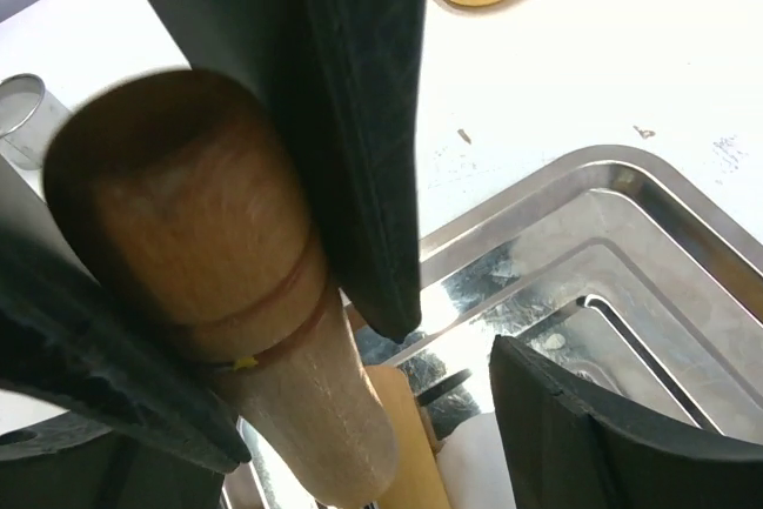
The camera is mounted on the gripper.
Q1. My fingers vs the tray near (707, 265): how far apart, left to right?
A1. 15.0 centimetres right

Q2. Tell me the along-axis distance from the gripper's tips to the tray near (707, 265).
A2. 6.8 centimetres

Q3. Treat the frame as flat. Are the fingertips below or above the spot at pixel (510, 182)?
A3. below

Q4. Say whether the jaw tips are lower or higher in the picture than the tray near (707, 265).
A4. lower

